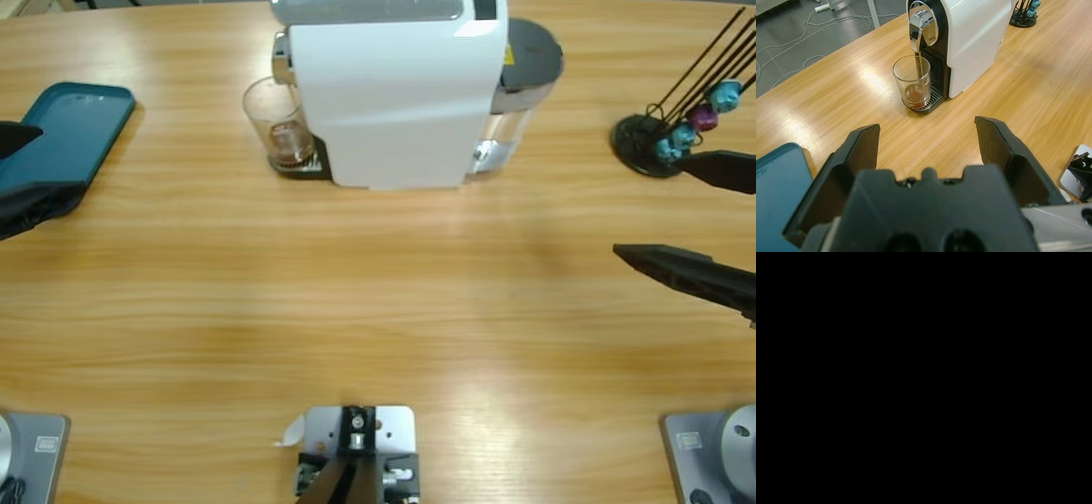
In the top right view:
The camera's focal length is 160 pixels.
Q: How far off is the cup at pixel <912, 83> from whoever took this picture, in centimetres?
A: about 28.9 centimetres
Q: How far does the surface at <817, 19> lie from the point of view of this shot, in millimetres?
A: about 2123 millimetres
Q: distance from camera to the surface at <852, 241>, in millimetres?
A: about 40 millimetres
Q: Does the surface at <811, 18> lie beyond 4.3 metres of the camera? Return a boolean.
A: false
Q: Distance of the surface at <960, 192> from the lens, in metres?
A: about 0.050 metres
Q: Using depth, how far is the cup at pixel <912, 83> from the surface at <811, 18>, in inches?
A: about 115.7 inches
